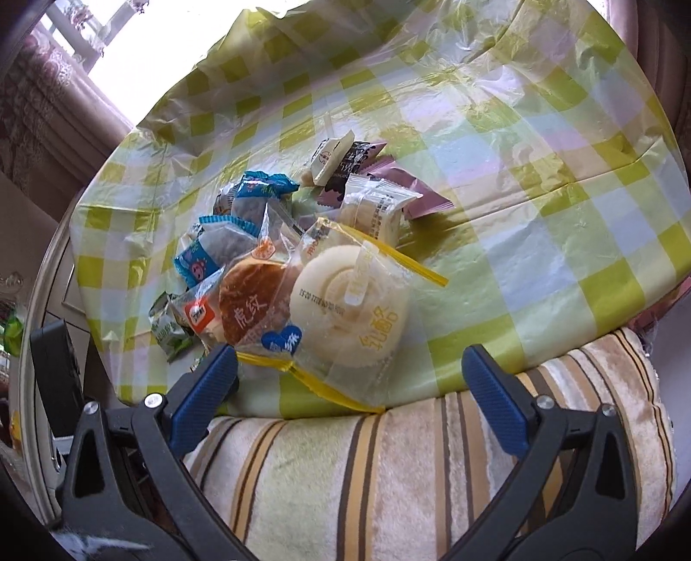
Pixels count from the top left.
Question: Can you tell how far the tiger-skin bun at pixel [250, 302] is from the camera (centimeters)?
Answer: The camera is 16.9 cm from the tiger-skin bun at pixel [250, 302].

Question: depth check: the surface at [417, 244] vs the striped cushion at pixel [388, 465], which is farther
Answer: The surface at [417, 244] is further.

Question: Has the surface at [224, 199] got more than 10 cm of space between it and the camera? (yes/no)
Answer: Yes.

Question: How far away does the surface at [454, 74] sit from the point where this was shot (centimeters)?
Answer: Maybe 27.2 cm.

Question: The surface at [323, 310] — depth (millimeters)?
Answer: 136 mm, roughly.

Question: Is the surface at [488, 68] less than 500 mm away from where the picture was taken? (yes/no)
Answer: Yes.

